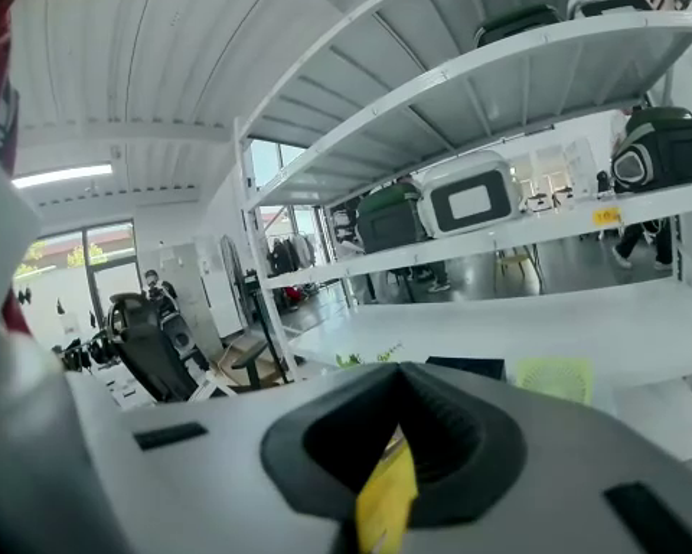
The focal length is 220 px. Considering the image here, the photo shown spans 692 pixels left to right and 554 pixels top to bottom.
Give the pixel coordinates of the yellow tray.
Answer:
[388, 511]

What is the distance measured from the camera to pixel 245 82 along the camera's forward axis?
5.384 ft

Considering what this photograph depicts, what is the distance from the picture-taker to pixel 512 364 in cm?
49.1

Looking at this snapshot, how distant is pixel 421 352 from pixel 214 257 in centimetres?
390.8

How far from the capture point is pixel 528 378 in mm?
281

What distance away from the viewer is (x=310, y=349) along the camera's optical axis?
3.436 feet

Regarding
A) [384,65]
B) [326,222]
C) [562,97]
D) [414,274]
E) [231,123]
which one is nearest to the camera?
[562,97]

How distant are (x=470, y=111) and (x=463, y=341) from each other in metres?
0.838

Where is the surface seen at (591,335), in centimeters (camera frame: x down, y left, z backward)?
(21.6, -74.3, -40.4)

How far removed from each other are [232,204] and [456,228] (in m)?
4.630

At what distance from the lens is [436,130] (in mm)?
656

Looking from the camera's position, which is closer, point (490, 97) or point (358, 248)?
point (490, 97)

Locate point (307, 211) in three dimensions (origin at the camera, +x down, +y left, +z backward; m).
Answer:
(-1.727, 1.058, -5.722)

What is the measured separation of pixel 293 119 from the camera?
41.66 inches

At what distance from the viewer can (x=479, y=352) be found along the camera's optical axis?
0.613m

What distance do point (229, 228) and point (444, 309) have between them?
4273mm

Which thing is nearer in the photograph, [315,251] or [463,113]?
[463,113]

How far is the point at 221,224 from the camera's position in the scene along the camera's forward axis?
3.991 metres
